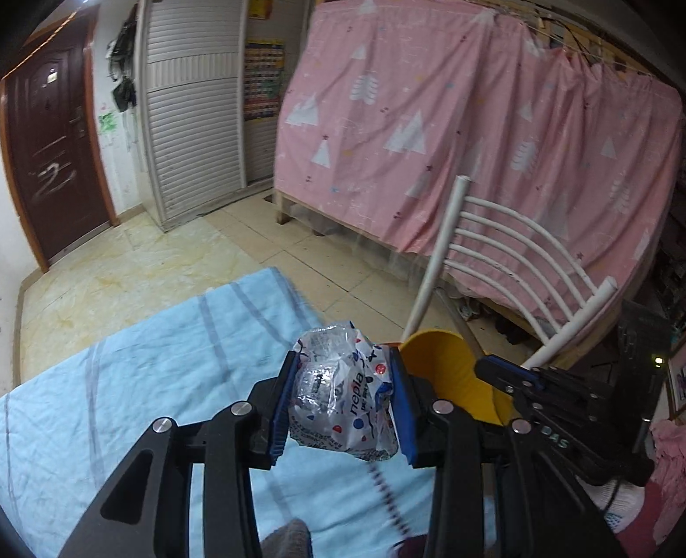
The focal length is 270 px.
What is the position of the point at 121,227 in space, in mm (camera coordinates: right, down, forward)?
(-1865, -462, 1664)

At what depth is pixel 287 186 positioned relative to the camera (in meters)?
1.554

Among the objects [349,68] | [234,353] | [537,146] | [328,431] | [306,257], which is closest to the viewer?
[328,431]

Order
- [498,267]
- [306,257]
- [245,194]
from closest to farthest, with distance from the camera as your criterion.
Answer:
1. [498,267]
2. [306,257]
3. [245,194]

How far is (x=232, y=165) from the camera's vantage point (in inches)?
72.23

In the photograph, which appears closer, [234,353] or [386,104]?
[234,353]

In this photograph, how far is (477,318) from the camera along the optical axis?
1323 mm

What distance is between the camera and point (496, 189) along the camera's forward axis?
994 millimetres

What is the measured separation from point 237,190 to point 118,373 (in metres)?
2.069

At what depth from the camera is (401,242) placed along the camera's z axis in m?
1.235

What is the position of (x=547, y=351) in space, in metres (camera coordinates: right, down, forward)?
(0.385, 0.130, 0.383)

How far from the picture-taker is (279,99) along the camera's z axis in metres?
1.823

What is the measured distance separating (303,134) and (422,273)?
984mm

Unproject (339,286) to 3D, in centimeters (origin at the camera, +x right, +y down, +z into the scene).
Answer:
(-2.1, 4.1, 140.9)

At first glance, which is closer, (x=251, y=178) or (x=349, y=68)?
(x=349, y=68)

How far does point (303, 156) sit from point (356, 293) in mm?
815

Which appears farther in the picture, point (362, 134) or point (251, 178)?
point (251, 178)

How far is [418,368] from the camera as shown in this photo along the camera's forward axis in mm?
481

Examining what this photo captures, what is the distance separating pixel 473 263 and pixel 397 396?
113.4 centimetres

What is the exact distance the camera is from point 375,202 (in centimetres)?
126.6

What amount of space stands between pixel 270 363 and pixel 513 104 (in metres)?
1.226

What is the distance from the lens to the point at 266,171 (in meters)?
2.169

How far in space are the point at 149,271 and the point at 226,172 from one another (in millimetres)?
943
